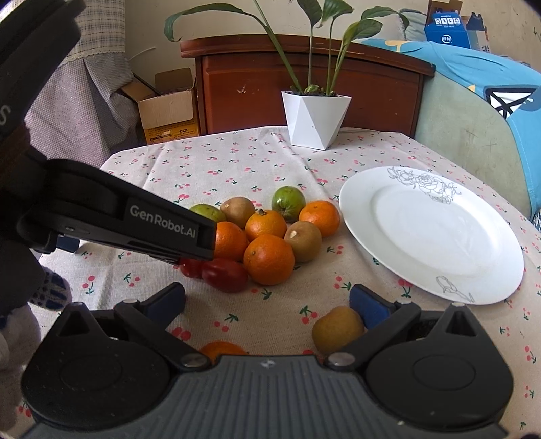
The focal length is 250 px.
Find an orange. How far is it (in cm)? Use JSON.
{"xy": [269, 258], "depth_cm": 15.0}
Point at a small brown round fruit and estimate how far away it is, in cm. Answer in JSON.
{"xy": [303, 235], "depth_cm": 16.8}
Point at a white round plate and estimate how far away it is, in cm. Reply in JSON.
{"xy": [429, 229], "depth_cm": 20.0}
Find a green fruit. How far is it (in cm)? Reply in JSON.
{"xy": [288, 200], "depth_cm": 20.5}
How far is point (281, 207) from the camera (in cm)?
20.7
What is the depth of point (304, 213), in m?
0.196
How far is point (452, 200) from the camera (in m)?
0.237
